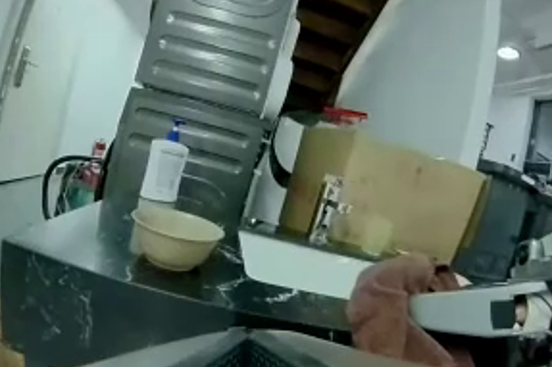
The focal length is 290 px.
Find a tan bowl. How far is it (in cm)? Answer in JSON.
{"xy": [174, 239], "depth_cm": 31.3}
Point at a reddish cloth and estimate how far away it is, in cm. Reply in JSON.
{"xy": [379, 308], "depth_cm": 19.8}
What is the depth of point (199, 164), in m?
1.016
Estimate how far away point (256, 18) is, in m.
0.948
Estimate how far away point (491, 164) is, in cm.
113.0
